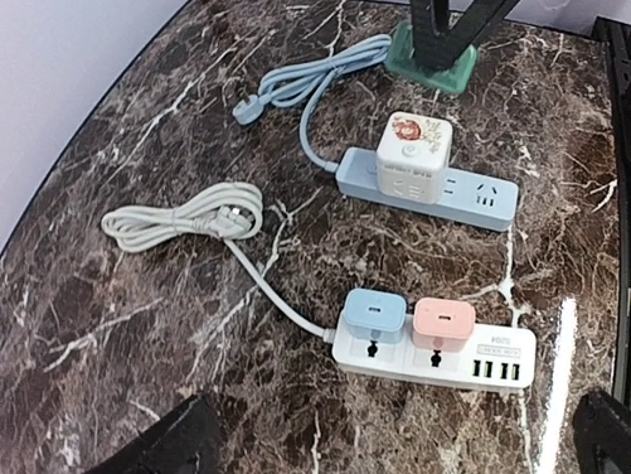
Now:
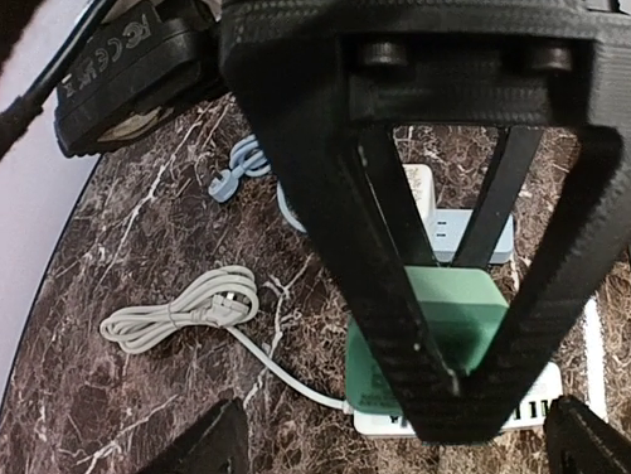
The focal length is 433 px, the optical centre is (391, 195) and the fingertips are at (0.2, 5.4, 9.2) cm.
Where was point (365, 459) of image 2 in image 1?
[334, 390]
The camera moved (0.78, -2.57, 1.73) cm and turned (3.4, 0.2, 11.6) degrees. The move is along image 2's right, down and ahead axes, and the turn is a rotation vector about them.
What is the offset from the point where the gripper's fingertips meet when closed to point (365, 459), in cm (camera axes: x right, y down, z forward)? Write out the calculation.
In image 1: (334, 390)
Lens distortion: too large to triangulate
Depth ≈ 30.0 cm
Right of the camera ≈ -2.0 cm
Down from the camera ≈ 21.0 cm
Offset = (right, down, depth) - fingertips = (-2.0, 21.0, 30.0) - (0.2, 5.4, 9.2) = (-2.2, 15.6, 20.8) cm
If I closed now, would that point be between the fingertips? no
